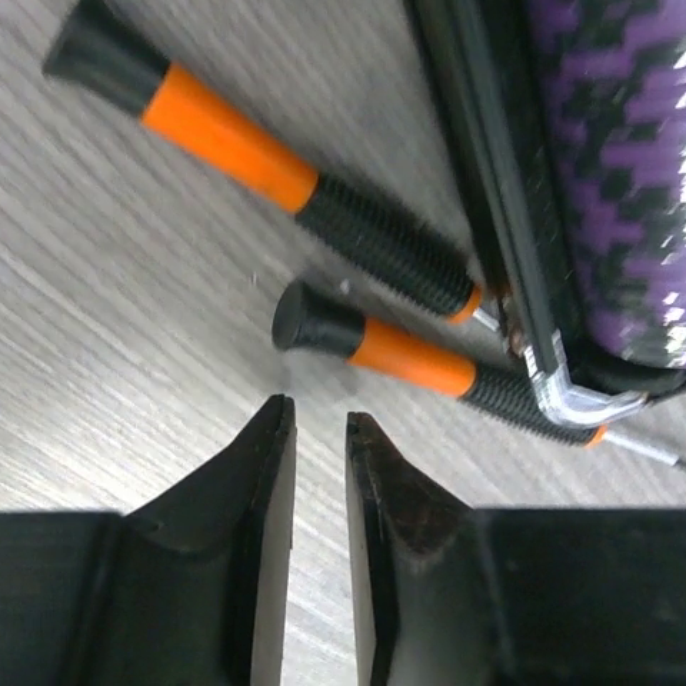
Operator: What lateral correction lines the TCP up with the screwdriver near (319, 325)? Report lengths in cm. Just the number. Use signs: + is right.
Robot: 0.1
